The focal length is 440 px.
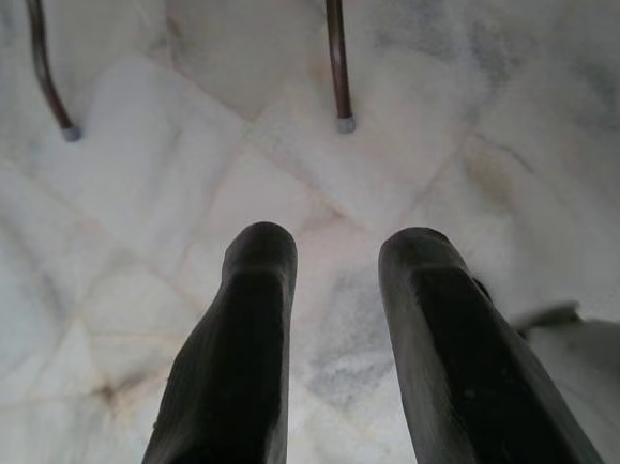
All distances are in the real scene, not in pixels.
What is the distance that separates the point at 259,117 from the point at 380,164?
0.655 feet

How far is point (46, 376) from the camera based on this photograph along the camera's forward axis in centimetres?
74.8

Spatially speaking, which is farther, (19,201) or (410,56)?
(19,201)

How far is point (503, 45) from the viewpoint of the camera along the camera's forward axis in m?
0.609

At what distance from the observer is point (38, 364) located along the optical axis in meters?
0.752

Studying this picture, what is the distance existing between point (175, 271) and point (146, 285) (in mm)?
57

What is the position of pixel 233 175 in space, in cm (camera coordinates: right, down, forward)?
(-12.0, -8.8, 67.3)

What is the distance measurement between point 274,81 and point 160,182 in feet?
0.799

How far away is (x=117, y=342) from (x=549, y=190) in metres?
0.703

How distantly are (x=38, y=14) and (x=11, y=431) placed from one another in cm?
70.3

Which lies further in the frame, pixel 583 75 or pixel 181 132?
pixel 181 132

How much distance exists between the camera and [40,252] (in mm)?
745

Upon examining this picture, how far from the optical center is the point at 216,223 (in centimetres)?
67.9

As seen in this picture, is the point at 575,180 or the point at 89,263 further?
the point at 89,263

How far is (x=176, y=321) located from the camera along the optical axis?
0.693 metres

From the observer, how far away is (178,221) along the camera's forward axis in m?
0.690

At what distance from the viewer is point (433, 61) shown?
0.624 meters

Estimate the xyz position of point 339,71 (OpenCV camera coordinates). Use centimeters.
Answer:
(3.8, -21.2, 56.8)

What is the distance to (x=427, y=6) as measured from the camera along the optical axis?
2.056 feet

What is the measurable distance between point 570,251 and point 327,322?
0.352 meters

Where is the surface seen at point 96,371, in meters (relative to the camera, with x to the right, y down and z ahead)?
(-0.360, 0.235, 0.724)
